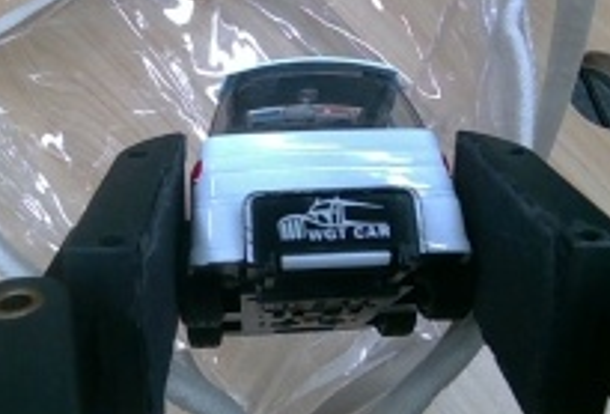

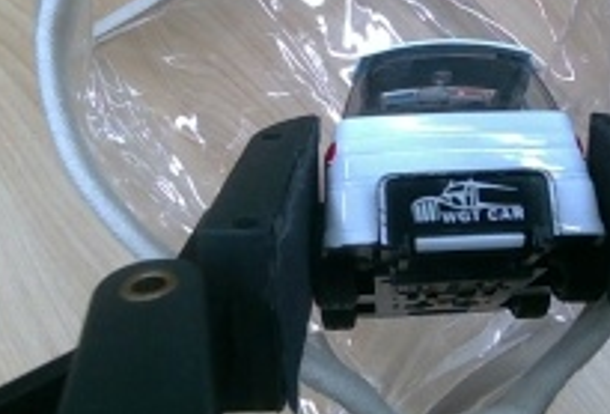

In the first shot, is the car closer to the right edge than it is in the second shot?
No.
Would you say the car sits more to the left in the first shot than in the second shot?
Yes.
